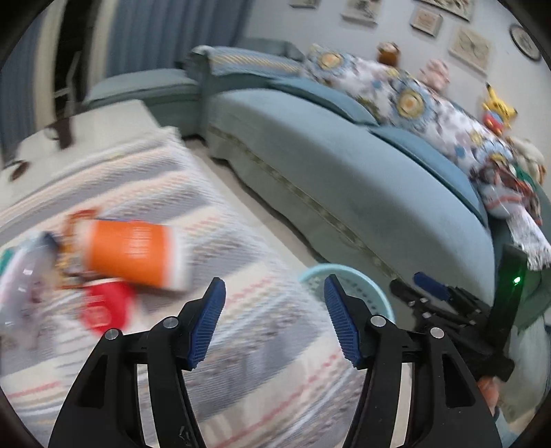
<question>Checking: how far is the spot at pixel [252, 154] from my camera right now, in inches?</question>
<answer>35</answer>
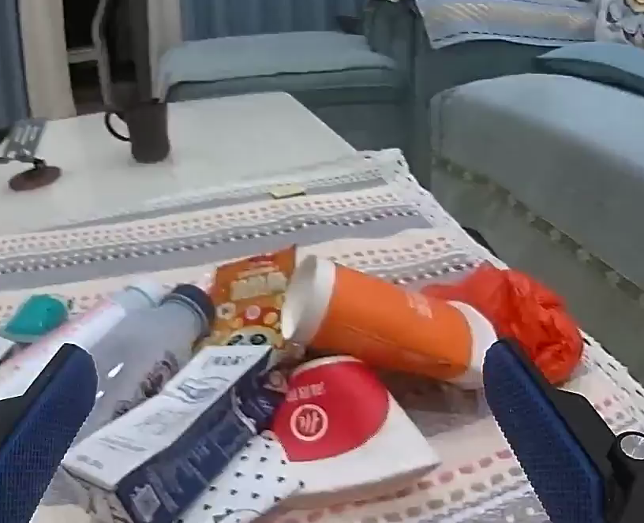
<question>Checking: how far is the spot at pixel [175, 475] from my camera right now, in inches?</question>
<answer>8</answer>
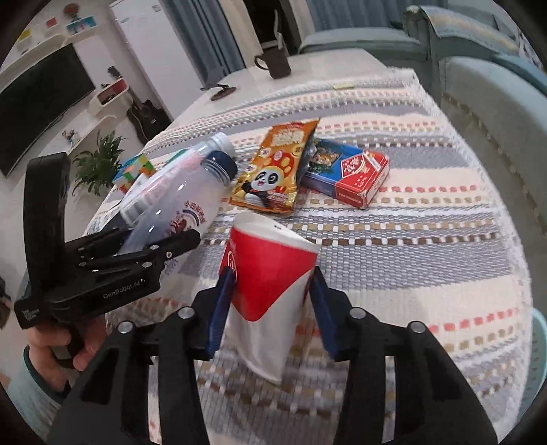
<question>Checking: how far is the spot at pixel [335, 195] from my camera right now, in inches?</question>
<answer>7</answer>
